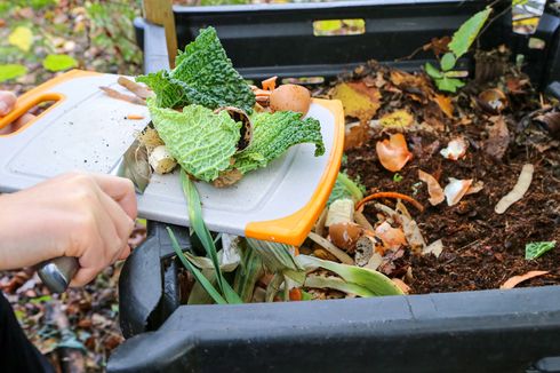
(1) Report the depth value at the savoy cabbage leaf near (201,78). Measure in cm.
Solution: 110.9 cm
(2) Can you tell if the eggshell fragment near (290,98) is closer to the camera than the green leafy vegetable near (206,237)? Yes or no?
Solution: No
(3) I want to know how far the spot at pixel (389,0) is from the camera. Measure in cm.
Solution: 149.4 cm
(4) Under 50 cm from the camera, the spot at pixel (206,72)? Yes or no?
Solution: No
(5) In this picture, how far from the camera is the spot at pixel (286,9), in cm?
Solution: 147.4 cm
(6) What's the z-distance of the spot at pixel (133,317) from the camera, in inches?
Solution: 36.0 in
